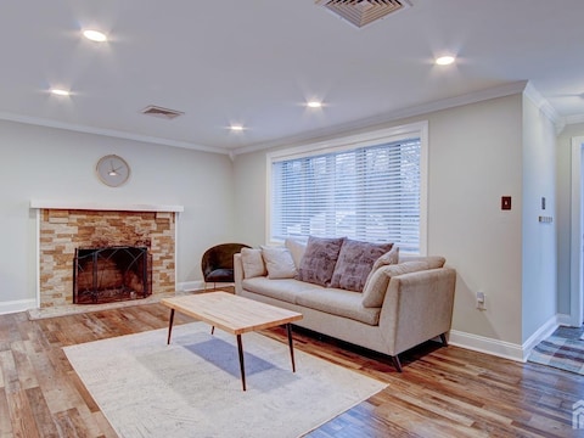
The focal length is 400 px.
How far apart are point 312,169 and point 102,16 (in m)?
3.29

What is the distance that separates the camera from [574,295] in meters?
4.04

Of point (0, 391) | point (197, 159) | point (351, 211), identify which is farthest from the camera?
point (197, 159)

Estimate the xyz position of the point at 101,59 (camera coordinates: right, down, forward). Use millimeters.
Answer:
(-1380, -1164, 2950)

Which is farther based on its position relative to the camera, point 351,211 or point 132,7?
point 351,211

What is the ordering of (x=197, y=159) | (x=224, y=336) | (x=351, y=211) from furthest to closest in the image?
1. (x=197, y=159)
2. (x=351, y=211)
3. (x=224, y=336)

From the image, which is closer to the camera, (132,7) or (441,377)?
(132,7)

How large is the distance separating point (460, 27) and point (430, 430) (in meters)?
2.36

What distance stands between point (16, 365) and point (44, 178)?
8.52ft

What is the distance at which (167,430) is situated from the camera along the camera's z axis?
7.32 feet

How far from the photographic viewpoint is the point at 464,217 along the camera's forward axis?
3.54 meters

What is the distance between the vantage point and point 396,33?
96.0 inches

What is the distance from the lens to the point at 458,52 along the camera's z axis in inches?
105

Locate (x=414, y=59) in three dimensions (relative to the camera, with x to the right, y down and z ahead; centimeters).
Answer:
(88, -115, 279)

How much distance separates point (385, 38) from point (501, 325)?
251 cm

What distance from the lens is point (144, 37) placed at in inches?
102

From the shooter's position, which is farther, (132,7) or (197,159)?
(197,159)

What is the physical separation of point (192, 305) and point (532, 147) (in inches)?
127

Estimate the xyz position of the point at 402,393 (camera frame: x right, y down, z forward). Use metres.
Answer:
(0.74, 1.17, 2.62)

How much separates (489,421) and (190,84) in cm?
333

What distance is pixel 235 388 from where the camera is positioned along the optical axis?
2.70 meters

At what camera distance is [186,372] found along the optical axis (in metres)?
2.97

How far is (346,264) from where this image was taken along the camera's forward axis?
3.94 metres
